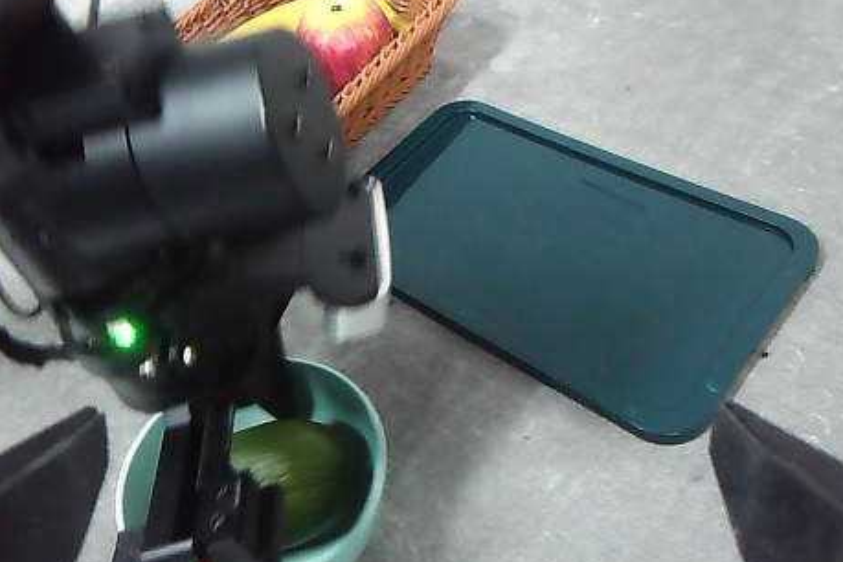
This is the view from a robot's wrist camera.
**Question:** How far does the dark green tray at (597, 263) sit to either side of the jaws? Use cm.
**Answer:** 10.8 cm right

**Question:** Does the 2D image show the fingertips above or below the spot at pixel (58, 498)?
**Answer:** above

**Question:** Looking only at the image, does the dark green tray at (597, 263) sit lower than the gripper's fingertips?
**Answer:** no

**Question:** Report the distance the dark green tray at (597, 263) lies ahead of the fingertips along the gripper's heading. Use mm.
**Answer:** 333 mm

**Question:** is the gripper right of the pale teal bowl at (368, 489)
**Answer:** yes

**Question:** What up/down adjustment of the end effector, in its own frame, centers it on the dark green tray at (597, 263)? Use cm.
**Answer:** 11.7 cm down

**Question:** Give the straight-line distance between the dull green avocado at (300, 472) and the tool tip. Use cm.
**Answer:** 25.0 cm

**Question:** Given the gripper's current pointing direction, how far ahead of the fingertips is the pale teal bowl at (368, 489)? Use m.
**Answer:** 0.208 m

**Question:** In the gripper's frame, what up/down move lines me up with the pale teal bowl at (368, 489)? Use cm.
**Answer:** 17.5 cm down

